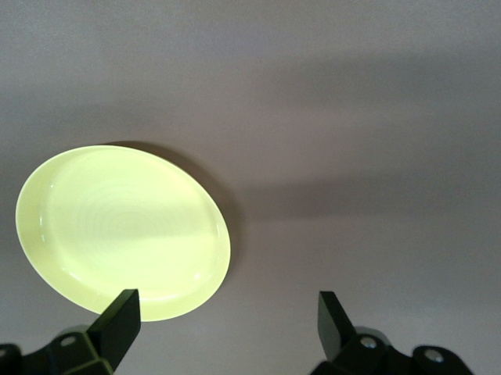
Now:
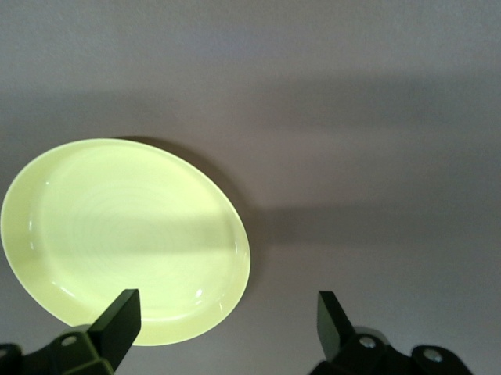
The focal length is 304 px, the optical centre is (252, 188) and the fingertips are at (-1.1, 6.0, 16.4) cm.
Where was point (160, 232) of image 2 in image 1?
[152, 222]
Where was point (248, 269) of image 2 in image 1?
[229, 252]
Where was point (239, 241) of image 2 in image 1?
[220, 228]
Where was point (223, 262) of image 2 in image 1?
[208, 246]
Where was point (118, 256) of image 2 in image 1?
[117, 244]
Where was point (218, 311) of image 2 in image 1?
[207, 289]
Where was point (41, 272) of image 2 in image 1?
[52, 260]
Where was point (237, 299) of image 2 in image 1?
[222, 278]
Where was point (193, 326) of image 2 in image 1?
[186, 303]
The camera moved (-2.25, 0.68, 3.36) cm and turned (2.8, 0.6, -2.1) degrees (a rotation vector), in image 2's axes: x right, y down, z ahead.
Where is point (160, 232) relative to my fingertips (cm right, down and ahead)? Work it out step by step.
In image 1: (152, 222)
Lens distortion: small
Corrected for the turn = (152, 222) rotated by (-2.8, -0.6, 2.1) degrees = (146, 233)
Parallax in x = 146 - 160 = -14 px
Pixels from centre = 146 - 252 = -106 px
Depth = (focal length * move right - pixels from centre * move ahead) / parallax = (304 * (-2.25) - (-106) * 3.36) / (-14) = (-684 - (-356.16)) / (-14) = -327.84 / (-14) = 23.4 cm
Right of the camera = (x - centre x) * depth / focal length = (160 - 252) * 23.4 / 304 = -7.1 cm
Down from the camera = (y - centre y) * depth / focal length = (232 - 188) * 23.4 / 304 = 3.4 cm
From the fingertips = (right, down, depth) - fingertips = (-7.1, 3.4, 23.4) - (-1.1, 6.0, 16.4) = (-6.0, -2.6, 7.0) cm
Is that point where the fingertips would close? no
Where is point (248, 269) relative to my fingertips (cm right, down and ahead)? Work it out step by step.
In image 1: (229, 252)
Lens distortion: small
Corrected for the turn = (229, 252) rotated by (-2.8, -0.6, 2.1) degrees = (223, 267)
Parallax in x = 223 - 248 = -25 px
Pixels from centre = 223 - 252 = -29 px
Depth = (focal length * move right - pixels from centre * move ahead) / parallax = (304 * (-2.25) - (-29) * 3.36) / (-25) = (-684 - (-97.44)) / (-25) = -586.56 / (-25) = 23.5 cm
Right of the camera = (x - centre x) * depth / focal length = (248 - 252) * 23.5 / 304 = -0.3 cm
Down from the camera = (y - centre y) * depth / focal length = (269 - 188) * 23.5 / 304 = 6.3 cm
From the fingertips = (right, down, depth) - fingertips = (-0.3, 6.3, 23.5) - (-1.1, 6.0, 16.4) = (0.8, 0.3, 7.1) cm
Is that point where the fingertips would close? no
